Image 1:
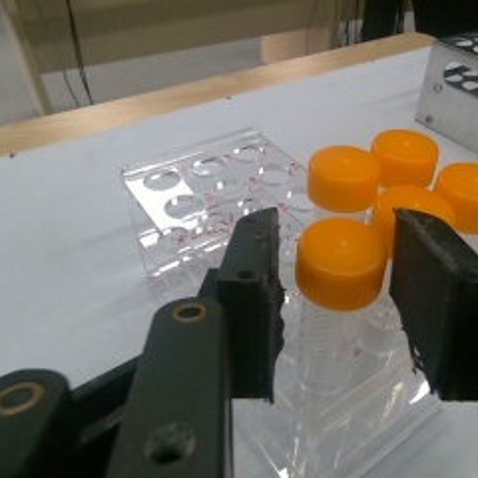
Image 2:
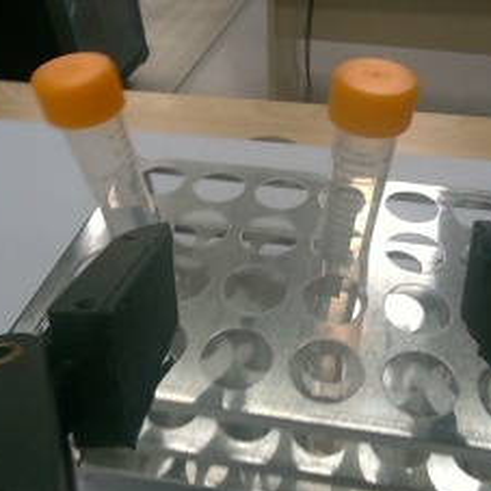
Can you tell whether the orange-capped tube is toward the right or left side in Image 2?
left
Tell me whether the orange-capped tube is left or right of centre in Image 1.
right
